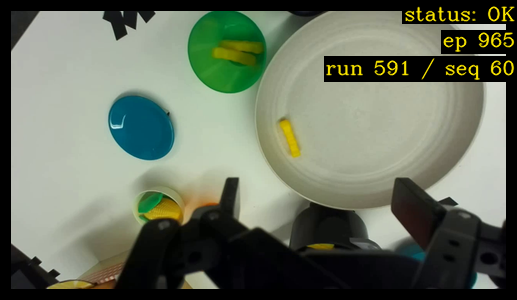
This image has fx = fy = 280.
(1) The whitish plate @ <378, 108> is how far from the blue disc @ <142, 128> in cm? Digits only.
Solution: 31.5
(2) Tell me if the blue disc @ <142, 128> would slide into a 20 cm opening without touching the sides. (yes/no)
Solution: Yes.
